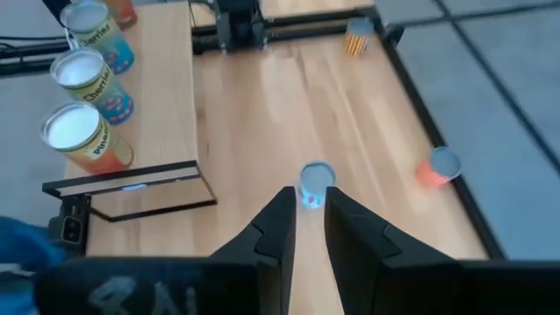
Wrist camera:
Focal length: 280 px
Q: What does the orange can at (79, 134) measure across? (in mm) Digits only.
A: 60
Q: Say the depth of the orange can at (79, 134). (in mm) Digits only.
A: 331
